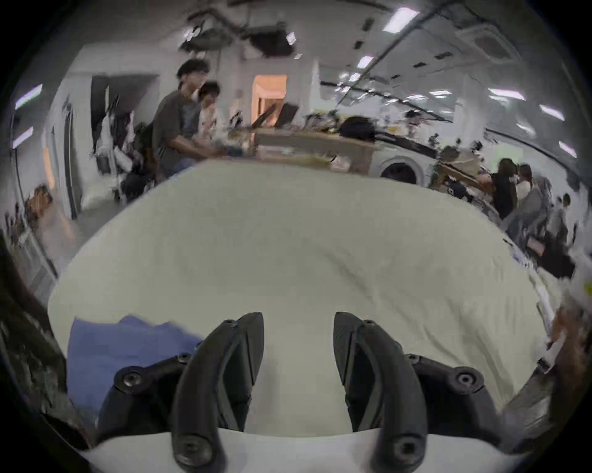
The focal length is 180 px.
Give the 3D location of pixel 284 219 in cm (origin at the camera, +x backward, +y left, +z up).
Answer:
(-46.0, 3.2, 4.7)

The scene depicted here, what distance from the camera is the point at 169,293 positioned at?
0.816ft

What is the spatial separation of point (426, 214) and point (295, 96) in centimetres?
604.5

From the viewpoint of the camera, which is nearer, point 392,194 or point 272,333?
point 272,333

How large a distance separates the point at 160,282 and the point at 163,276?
0.057 ft

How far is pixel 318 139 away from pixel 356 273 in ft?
3.10

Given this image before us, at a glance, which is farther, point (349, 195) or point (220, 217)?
point (349, 195)

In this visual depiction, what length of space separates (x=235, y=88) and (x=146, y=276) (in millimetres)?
6389

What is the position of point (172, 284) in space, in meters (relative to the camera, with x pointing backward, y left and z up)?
(-0.265, 0.229, -0.088)

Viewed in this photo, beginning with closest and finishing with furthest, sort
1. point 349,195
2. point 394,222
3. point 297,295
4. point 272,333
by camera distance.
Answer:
point 272,333 < point 297,295 < point 394,222 < point 349,195

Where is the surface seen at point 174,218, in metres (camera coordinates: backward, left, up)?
(-0.446, 0.366, 0.057)

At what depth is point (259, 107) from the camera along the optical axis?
4783 mm

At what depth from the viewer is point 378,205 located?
58.5cm

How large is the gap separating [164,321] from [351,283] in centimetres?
32.5

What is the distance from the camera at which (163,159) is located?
910 mm

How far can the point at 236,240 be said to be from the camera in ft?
1.24

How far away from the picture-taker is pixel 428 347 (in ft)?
0.61

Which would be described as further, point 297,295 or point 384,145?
point 384,145

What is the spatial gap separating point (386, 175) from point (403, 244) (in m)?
1.07

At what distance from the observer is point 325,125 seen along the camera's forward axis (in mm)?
1169

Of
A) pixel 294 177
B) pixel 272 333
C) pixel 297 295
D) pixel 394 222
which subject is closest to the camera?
pixel 272 333

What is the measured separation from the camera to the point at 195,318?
0.727ft

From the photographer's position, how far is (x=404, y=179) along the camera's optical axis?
3.986 ft
